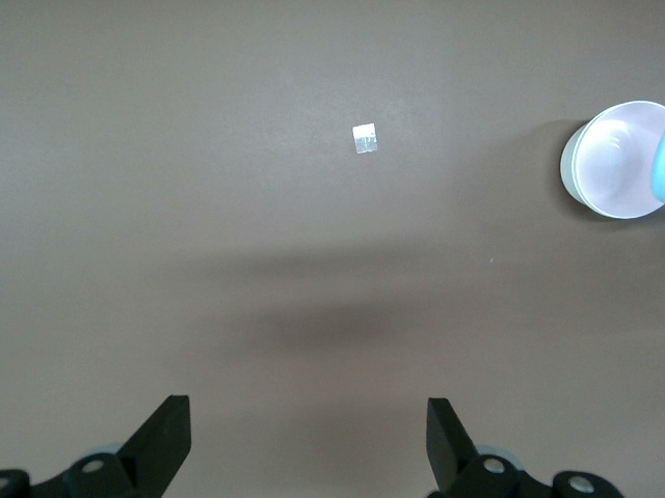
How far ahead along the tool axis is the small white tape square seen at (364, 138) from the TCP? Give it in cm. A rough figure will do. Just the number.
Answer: 31
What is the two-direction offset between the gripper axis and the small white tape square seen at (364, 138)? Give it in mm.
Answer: 42 right and 166 up
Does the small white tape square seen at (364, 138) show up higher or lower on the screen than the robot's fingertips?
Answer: higher
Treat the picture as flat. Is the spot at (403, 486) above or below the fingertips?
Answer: below
